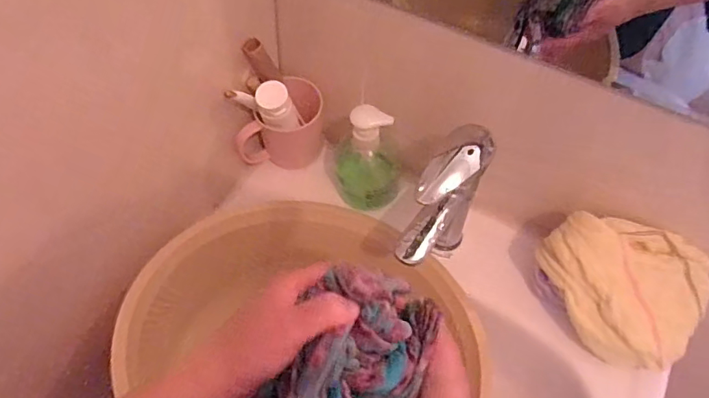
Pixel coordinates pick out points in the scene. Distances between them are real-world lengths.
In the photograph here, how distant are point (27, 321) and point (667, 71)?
3.097 feet

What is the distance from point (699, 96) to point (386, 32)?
2.009 ft

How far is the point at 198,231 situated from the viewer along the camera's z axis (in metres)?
0.578

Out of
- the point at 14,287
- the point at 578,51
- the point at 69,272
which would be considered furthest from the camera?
the point at 578,51

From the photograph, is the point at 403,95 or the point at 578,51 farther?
the point at 578,51

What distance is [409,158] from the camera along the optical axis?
64.8 cm

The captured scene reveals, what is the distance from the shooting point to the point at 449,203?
1.821 feet

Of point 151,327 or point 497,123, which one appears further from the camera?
point 497,123

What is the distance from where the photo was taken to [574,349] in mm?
592

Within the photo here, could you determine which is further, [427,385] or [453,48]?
[453,48]

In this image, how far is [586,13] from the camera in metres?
0.683

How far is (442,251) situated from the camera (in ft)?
2.151

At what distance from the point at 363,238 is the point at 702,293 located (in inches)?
15.09

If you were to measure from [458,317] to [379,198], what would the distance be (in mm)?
179

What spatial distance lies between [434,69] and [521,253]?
0.845 ft

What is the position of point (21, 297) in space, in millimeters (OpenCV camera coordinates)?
(-297, 87, 452)

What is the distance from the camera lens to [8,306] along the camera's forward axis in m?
0.443

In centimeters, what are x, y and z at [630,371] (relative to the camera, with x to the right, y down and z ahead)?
(30.1, 18.8, 56.1)

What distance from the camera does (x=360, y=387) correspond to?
13.15 inches

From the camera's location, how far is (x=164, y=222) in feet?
1.961

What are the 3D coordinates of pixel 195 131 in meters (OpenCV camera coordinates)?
(-0.180, -0.076, 0.574)

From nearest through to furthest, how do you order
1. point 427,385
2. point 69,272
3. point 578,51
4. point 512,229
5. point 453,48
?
point 427,385 → point 69,272 → point 453,48 → point 512,229 → point 578,51

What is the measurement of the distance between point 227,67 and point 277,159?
15.8 cm
